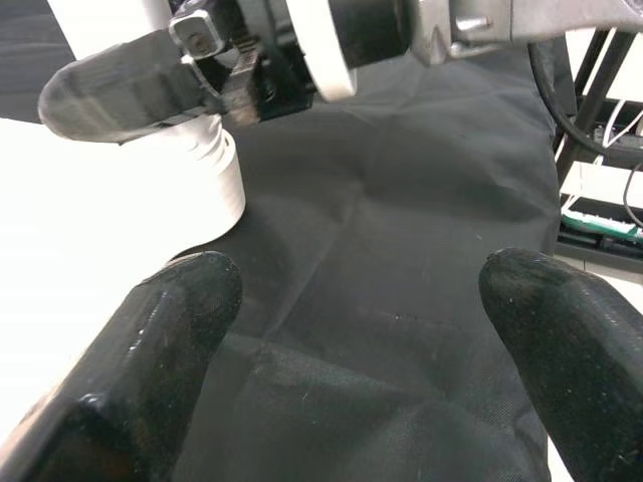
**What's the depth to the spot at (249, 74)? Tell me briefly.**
Close to 10.8 centimeters.

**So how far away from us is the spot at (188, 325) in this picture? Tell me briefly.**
The spot at (188, 325) sits about 7.0 centimeters away.

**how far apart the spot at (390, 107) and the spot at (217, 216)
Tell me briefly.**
They're about 14.3 centimeters apart.

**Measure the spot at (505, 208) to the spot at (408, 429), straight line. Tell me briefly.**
Straight line: 11.7 centimeters.

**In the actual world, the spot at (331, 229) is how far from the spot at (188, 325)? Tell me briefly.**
Estimated: 12.3 centimeters.

